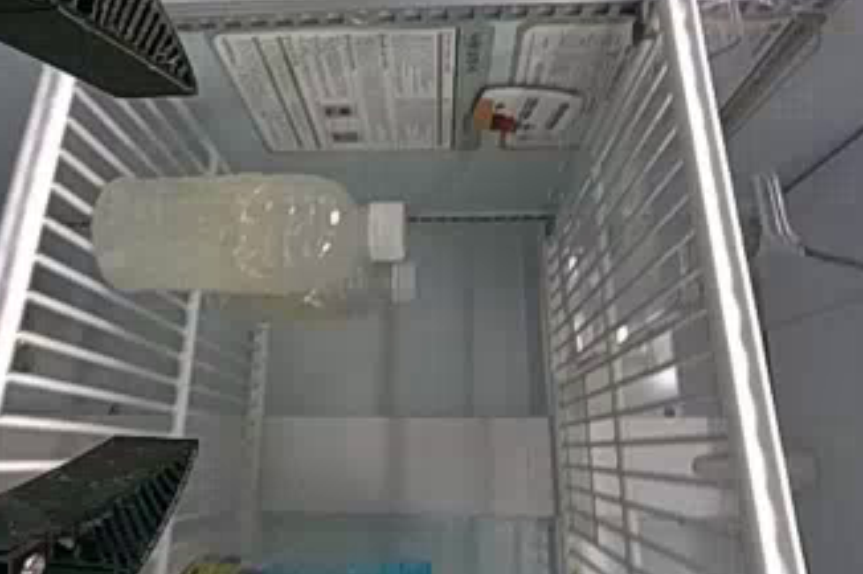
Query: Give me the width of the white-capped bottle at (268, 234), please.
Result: Just about 57 millimetres.
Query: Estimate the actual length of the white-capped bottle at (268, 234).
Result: I make the white-capped bottle at (268, 234) about 154 millimetres.
